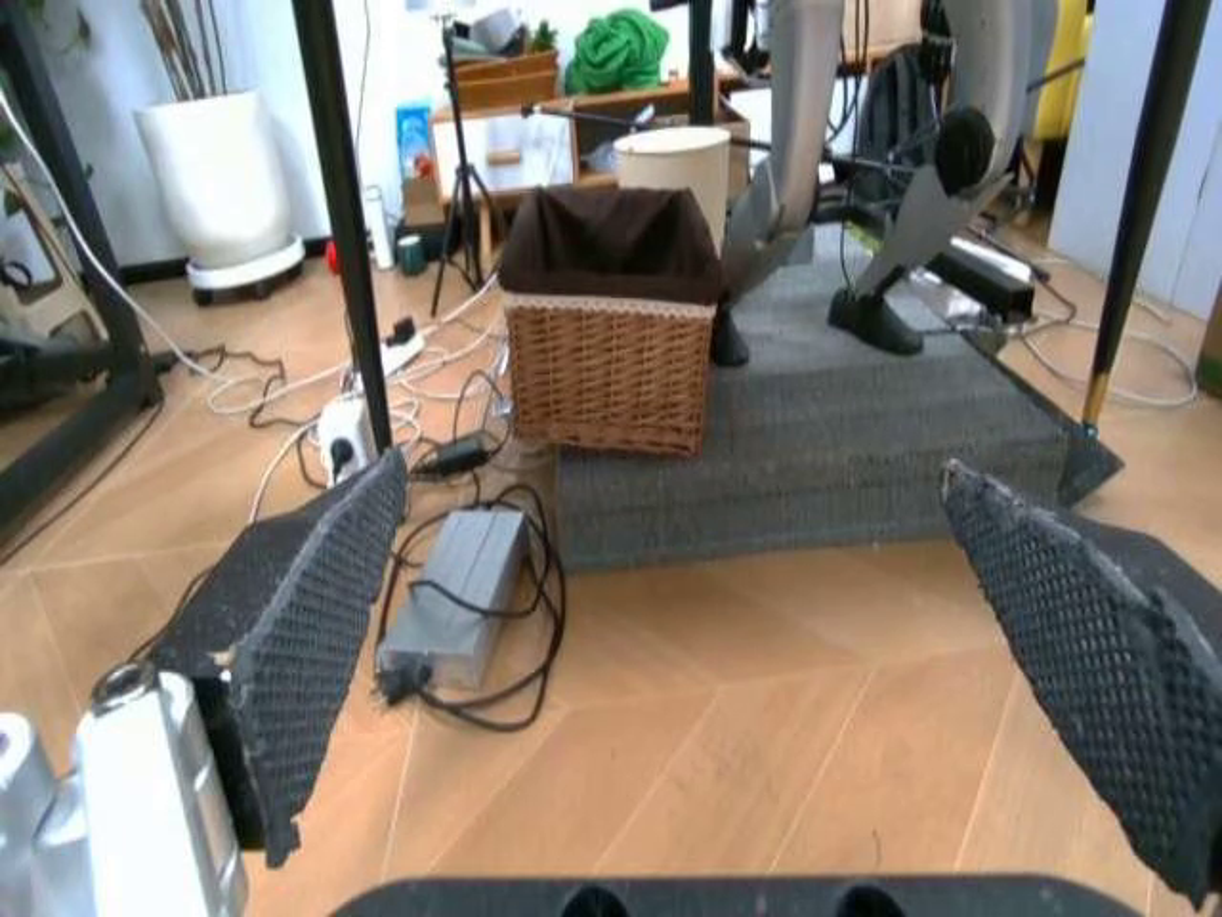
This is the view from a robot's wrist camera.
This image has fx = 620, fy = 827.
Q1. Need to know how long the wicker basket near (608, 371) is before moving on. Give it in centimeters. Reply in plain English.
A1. My estimate is 29.1cm.

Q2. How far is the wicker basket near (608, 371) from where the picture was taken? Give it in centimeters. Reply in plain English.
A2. Maybe 92.5cm.

